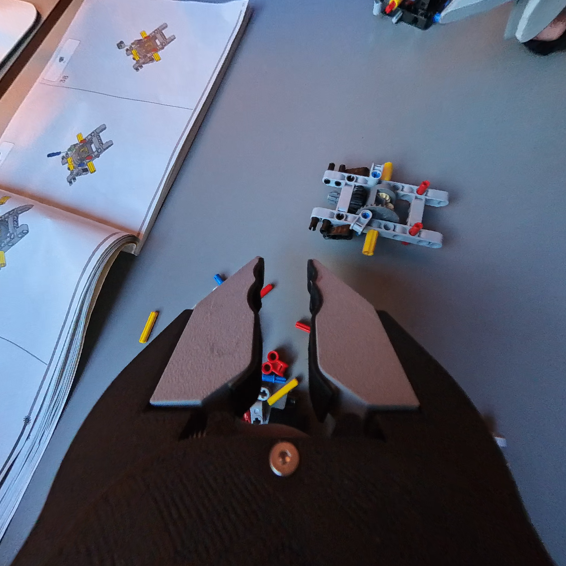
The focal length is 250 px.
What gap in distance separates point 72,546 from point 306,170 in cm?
21.8

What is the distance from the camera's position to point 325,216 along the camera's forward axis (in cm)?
17.1

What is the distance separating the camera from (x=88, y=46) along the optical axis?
0.266 m

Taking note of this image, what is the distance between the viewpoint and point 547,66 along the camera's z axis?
0.196 meters

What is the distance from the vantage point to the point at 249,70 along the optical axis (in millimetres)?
237

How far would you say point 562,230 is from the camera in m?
0.166

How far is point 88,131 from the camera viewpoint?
0.236m

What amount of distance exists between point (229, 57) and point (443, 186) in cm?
23.0

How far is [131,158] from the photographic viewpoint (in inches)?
8.76

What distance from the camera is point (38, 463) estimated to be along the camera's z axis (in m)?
0.174

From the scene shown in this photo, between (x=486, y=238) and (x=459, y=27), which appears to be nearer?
(x=486, y=238)

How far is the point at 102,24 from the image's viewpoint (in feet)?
0.888

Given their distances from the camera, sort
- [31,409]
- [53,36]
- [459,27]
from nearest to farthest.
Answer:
[31,409] → [459,27] → [53,36]

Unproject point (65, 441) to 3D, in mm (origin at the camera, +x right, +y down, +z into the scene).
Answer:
(-151, 110, 176)

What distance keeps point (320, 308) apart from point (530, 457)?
0.160m

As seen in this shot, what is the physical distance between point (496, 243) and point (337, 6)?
267mm

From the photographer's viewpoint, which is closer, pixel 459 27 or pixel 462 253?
pixel 462 253

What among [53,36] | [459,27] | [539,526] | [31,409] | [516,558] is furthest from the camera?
[53,36]

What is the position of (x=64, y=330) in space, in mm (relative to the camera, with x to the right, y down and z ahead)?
(-150, 33, 175)

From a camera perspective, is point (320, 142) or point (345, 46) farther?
point (345, 46)

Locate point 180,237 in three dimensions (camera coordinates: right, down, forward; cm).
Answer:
(-8.2, -3.7, 20.4)

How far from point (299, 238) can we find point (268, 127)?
108 mm

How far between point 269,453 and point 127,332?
180 mm
